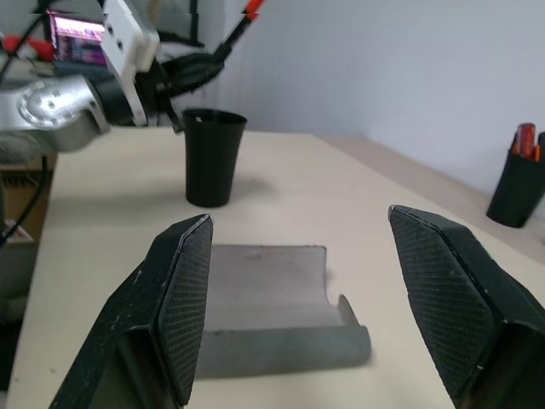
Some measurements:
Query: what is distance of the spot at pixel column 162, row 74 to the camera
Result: Roughly 32.5 cm from the viewpoint.
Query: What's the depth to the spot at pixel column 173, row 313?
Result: 6.5 cm from the camera.
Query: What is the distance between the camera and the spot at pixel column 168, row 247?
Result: Roughly 7.4 cm from the viewpoint.
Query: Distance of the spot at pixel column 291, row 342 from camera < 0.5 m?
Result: yes
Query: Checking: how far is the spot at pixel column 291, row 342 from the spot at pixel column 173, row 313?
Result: Estimated: 18.9 cm.
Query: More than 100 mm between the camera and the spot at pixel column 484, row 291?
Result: no
